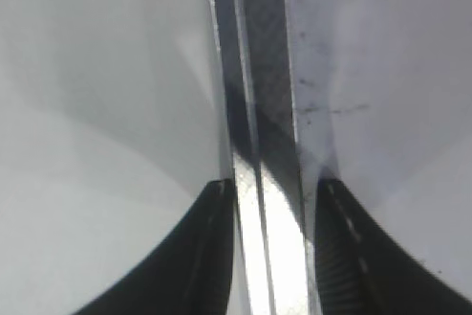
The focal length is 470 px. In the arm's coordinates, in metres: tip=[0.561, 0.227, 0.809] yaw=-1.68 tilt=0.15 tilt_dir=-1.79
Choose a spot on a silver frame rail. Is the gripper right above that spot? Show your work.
Silver frame rail: pixel (262, 166)
Spot straight below the gripper: (271, 201)
Error right in the picture ≈ -0.002 m
Error up in the picture ≈ 0.011 m
Picture right, in the arm's axes = (cos(yaw), sin(yaw)) = (cos(-1.68), sin(-1.68)) = (-0.109, -0.994)
Picture up, in the arm's axes = (-sin(yaw), cos(yaw)) = (0.994, -0.109)
Move = error right * picture right + error up * picture up = -0.002 * (-0.109, -0.994) + 0.011 * (0.994, -0.109) = (0.011, 0.001) m
New position = tip + move = (0.561, 0.227) + (0.011, 0.001) = (0.572, 0.228) m
Distance to move = sqrt(0.011^2 + 0.001^2) = 0.011 m
Lined up (within 0.02 m)? 0.011 < 0.02, so yes
